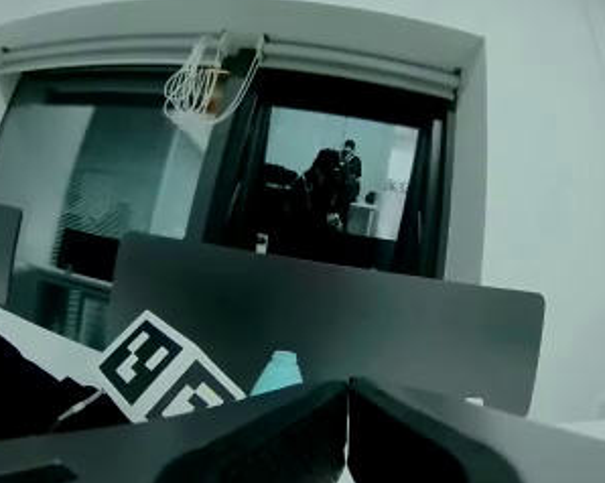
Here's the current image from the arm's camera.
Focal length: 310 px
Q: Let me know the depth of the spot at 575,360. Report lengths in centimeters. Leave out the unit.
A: 59.5
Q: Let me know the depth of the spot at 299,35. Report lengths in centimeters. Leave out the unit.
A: 89.7
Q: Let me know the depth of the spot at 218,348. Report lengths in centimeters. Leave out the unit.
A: 51.1
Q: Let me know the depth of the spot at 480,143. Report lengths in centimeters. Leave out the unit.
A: 71.5
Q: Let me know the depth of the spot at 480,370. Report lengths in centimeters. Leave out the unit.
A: 44.1
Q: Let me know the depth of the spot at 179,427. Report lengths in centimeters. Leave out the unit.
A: 7.1
